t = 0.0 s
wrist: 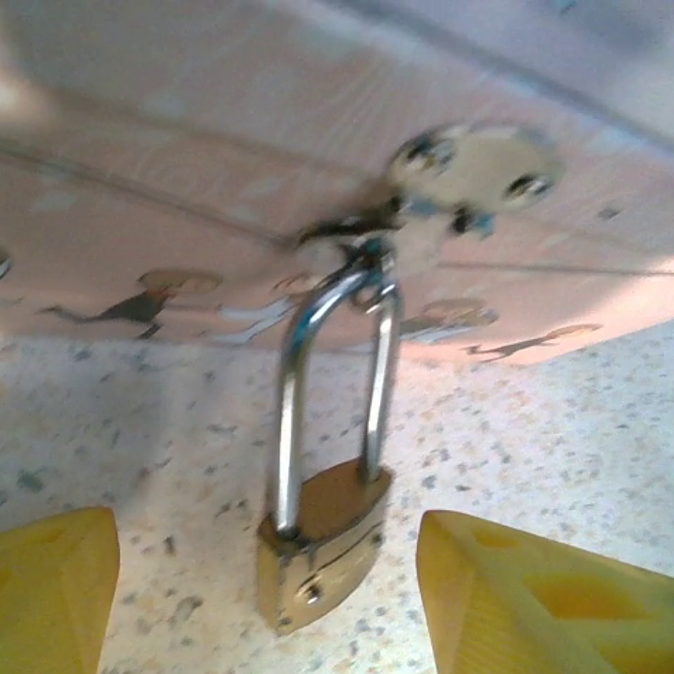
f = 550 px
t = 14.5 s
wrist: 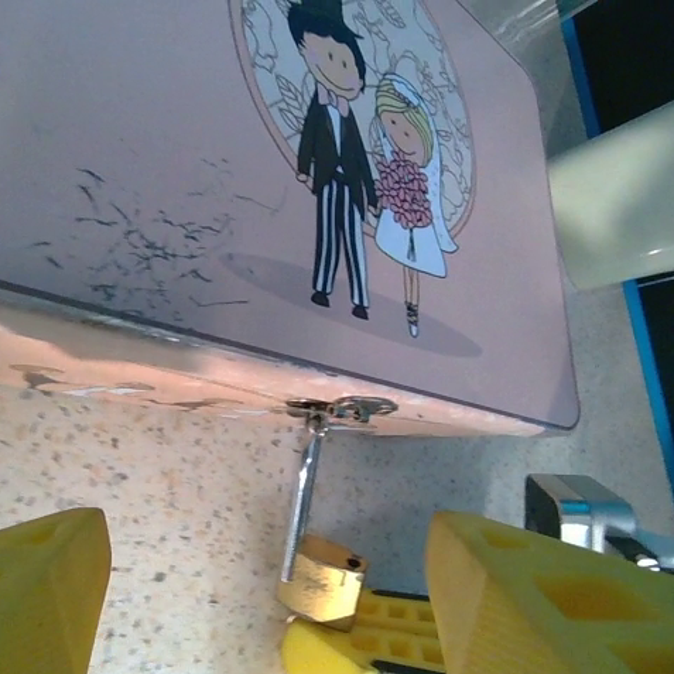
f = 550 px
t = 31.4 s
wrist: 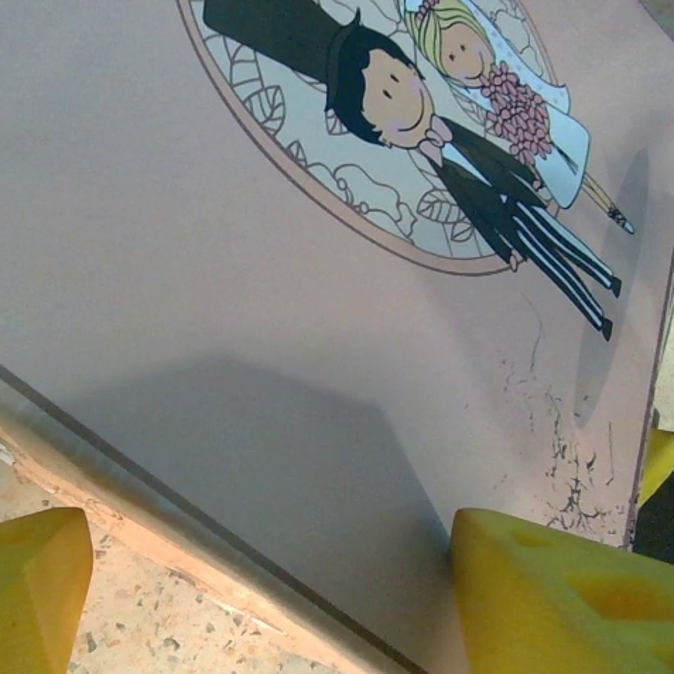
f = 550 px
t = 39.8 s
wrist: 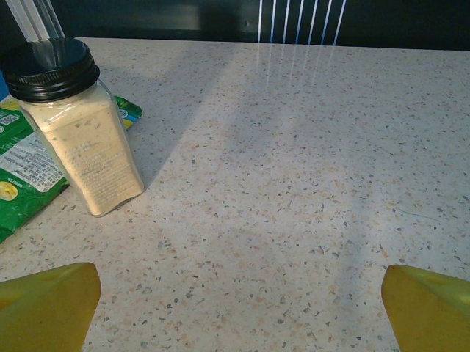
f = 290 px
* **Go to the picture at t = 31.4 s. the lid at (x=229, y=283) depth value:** 3.5 inches.
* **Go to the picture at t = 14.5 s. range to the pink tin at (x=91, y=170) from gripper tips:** 3.1 inches.
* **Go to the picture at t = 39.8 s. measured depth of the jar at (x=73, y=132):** 6.0 inches.
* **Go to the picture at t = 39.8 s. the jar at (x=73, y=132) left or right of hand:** Left.
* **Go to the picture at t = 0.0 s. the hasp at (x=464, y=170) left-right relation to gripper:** Right.
